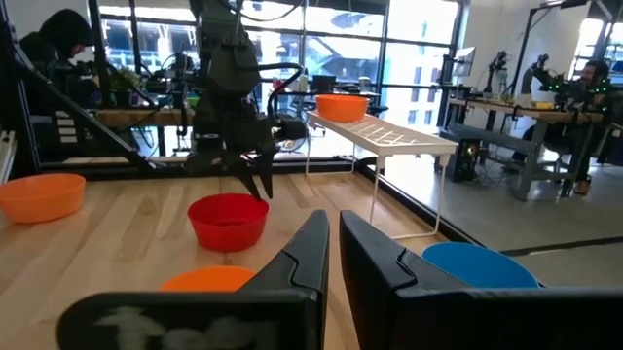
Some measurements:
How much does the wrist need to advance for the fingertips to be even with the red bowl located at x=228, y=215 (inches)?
Along where the gripper points, the separation between its tips and the red bowl located at x=228, y=215 is 14.1 in.

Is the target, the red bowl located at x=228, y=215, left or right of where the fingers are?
The red bowl located at x=228, y=215 is positioned to the gripper's left.

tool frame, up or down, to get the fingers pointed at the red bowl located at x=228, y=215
In gripper coordinates, the vertical direction toward the red bowl located at x=228, y=215 is down.

